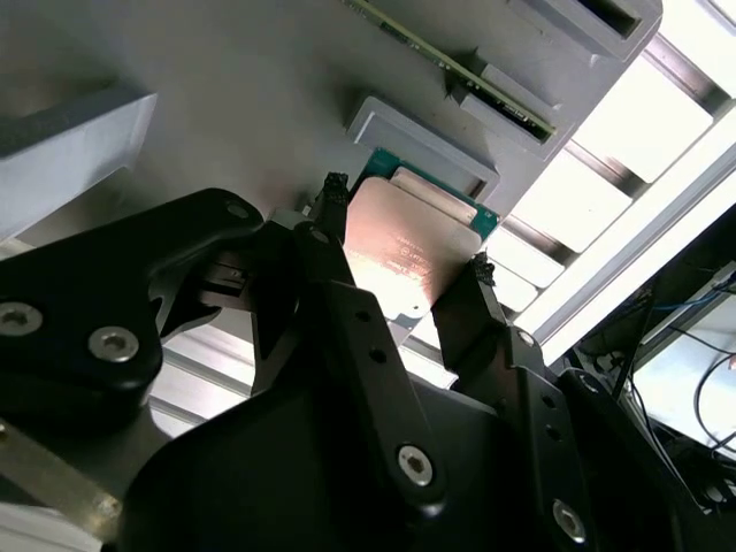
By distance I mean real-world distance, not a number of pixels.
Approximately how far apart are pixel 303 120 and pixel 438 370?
0.148m

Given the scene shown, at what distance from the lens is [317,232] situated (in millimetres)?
115

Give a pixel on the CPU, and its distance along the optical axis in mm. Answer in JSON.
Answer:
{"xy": [408, 247], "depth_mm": 145}

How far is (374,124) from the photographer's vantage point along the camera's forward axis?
0.526 ft

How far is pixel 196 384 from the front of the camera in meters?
0.256

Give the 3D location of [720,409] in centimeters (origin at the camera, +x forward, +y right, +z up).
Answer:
(125.1, 98.3, -37.8)

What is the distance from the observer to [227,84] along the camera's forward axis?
0.165 metres

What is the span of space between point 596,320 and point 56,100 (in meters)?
0.253

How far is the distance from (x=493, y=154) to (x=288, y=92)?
8.0cm

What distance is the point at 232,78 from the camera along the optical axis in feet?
0.538

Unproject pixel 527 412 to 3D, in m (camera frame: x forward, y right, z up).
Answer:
(0.085, 0.030, -0.026)

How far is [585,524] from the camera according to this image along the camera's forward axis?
2.61 inches

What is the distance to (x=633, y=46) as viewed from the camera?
133mm

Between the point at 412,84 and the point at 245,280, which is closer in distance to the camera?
the point at 245,280

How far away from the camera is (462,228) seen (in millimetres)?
147

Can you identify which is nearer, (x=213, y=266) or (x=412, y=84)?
(x=213, y=266)

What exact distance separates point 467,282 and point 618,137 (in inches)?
3.68
